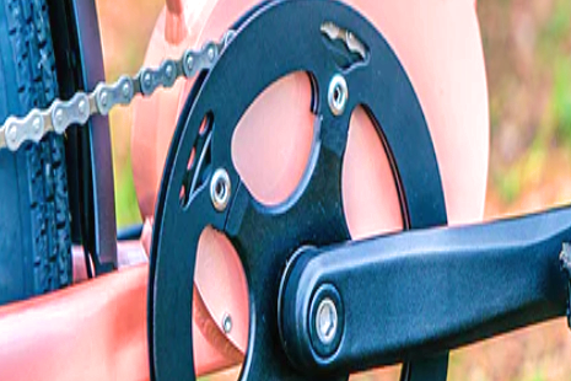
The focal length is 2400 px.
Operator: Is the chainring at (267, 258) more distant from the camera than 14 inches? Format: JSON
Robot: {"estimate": true}
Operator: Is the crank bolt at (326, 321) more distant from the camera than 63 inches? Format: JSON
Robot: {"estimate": false}
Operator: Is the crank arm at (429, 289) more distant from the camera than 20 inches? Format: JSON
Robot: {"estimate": true}
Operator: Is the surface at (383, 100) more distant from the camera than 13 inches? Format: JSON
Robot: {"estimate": true}
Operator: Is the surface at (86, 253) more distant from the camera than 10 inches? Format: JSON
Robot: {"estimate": true}
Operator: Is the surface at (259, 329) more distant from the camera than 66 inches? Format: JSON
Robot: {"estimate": false}
